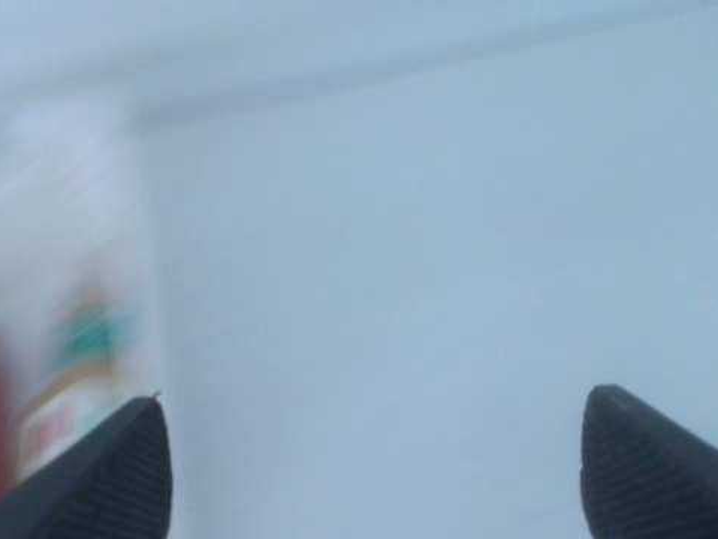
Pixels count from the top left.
Question: Estimate the true distance between point [54, 337] and point [425, 280]. Give it in inches. A rough figure will do. Answer in JSON.
Answer: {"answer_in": 10}

Question: What's the depth to point [594, 42] (inches)? A rough figure will do. Answer in JSON.
Answer: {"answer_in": 21}

Question: Tell me how far into the scene point [54, 337] sits, measured from the camera. Give it in inches. A rough figure will do. Answer in JSON.
Answer: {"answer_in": 17}

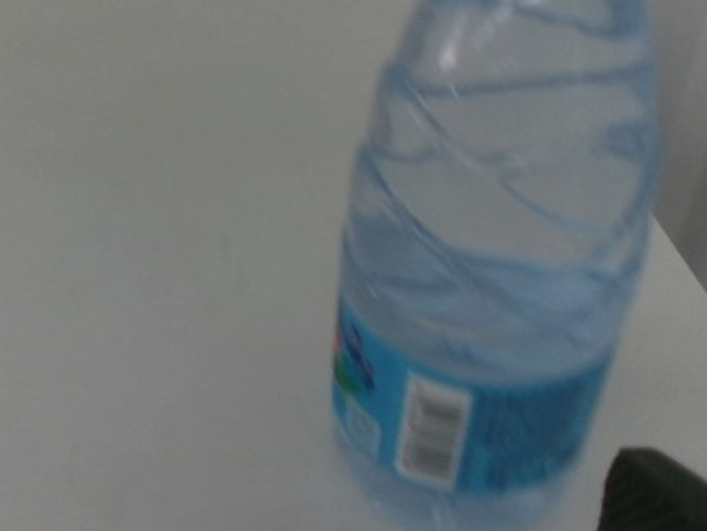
Question: Estimate the true distance between point [688, 448] and point [434, 384]. Give it in inches. A rough figure will do. Answer in JSON.
Answer: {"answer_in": 4}

Question: What's the depth to point [459, 67] (inches)? A rough figure will do. Answer in JSON.
Answer: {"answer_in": 7}

Question: Tell me how far into the scene point [333, 87] sits, measured from the camera. Give it in inches. A rough figure will do. Answer in JSON.
Answer: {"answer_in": 17}

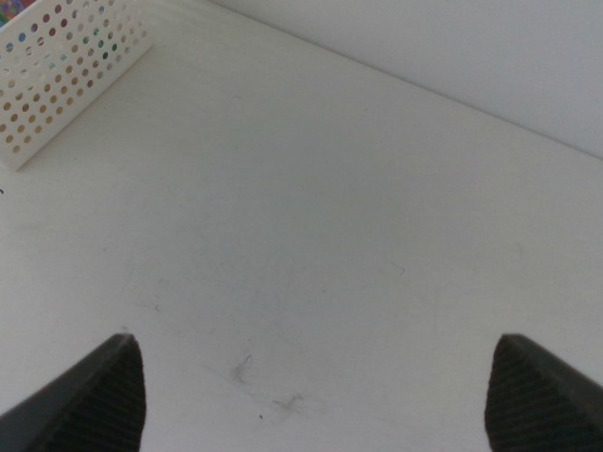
Question: Estimate the true distance between point [108, 403] and point [584, 241]. Give it in inches. A rough figure will do. Answer in JSON.
Answer: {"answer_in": 20}

Question: What's the depth to point [480, 150] (inches)? A rough figure will do. Answer in JSON.
Answer: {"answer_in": 23}

Question: Tell me how far into the scene point [270, 318] sits, measured from the camera. Give it in inches. A rough figure will do. Answer in JSON.
Answer: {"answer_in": 19}

